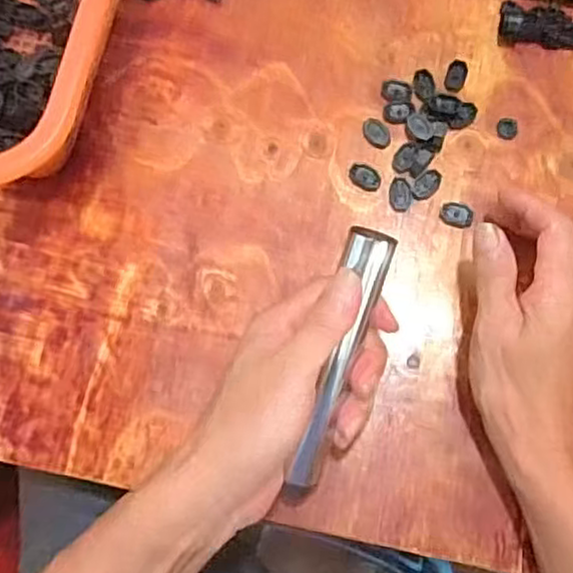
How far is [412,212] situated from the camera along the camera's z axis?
1.477 feet

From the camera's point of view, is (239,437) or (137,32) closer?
(239,437)

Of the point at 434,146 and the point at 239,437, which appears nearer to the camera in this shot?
the point at 239,437

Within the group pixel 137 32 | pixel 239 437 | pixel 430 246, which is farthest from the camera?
pixel 137 32

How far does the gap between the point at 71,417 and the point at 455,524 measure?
24.0 centimetres

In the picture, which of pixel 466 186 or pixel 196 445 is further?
pixel 466 186

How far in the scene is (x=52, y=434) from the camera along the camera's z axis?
1.471 feet

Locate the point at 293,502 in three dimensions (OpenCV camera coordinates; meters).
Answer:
(0.005, 0.126, 0.425)

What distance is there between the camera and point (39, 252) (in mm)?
469

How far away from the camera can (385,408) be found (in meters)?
0.432

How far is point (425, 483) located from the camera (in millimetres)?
421

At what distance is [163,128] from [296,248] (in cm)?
12.7

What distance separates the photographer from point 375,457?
0.427 meters

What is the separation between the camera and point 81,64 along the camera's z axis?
39.8cm

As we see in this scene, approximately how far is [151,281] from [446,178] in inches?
8.11

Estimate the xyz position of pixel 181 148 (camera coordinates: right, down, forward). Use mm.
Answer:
(-72, -95, 474)

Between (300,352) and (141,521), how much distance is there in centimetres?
10.8

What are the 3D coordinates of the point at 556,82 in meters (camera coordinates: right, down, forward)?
(0.189, -0.142, 0.456)

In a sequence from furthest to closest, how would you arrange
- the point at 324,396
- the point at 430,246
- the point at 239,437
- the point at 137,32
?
1. the point at 137,32
2. the point at 430,246
3. the point at 324,396
4. the point at 239,437

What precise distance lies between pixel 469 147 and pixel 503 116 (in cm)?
3.3

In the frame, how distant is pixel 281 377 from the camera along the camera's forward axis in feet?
1.111

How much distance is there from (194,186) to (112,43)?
126 millimetres

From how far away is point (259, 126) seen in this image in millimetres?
471
